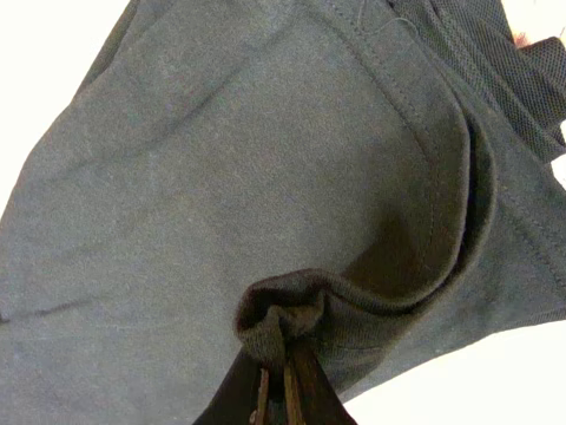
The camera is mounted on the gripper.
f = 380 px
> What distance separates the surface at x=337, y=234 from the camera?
The camera is 16.7 centimetres from the surface at x=337, y=234.
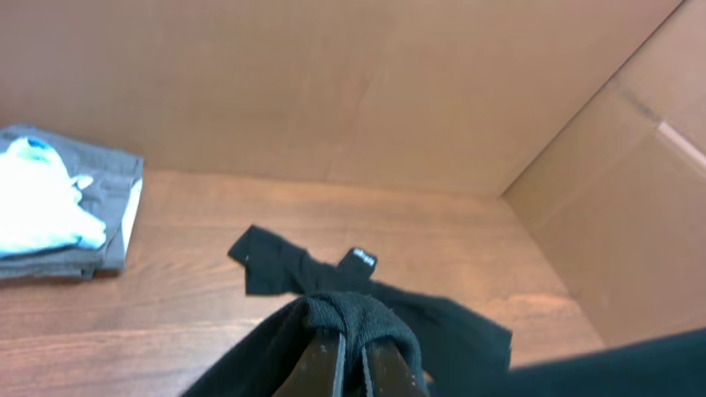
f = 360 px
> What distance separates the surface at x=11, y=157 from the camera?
The camera is 56.8 centimetres from the surface at x=11, y=157.
